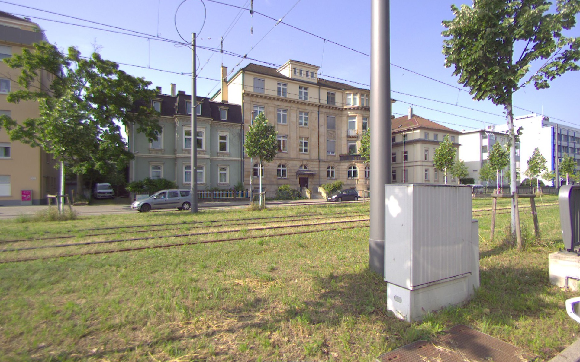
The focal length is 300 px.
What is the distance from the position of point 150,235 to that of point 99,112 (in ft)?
71.5

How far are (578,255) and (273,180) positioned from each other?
3750 centimetres

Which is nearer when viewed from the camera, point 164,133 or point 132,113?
point 132,113

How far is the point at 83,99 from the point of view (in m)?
24.8

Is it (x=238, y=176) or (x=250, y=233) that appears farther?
(x=238, y=176)

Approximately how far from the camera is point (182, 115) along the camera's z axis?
3381 centimetres

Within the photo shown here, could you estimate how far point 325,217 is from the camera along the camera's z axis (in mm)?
12719

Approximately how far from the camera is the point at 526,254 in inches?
226

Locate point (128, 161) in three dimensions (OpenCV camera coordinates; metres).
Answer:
(-17.72, -2.22, 32.27)

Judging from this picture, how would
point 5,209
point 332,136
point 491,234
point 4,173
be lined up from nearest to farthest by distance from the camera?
1. point 491,234
2. point 5,209
3. point 4,173
4. point 332,136

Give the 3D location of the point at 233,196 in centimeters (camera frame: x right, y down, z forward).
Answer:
(-674, 152, 3435)

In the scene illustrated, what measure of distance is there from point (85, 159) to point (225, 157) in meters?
14.8

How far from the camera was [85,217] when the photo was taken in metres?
13.2

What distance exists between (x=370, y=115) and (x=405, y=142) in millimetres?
58567

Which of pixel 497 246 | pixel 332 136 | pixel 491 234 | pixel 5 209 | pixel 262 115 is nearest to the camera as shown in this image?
pixel 497 246

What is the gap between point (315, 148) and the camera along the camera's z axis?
44798 mm

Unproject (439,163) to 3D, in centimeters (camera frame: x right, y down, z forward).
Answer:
(1453, -182, 2928)

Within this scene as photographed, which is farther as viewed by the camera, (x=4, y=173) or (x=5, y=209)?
(x=4, y=173)

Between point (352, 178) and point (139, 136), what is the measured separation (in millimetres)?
29702

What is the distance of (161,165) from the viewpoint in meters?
33.9

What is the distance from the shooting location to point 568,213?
15.2 feet

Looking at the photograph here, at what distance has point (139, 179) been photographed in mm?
29523

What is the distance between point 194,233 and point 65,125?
9600 millimetres
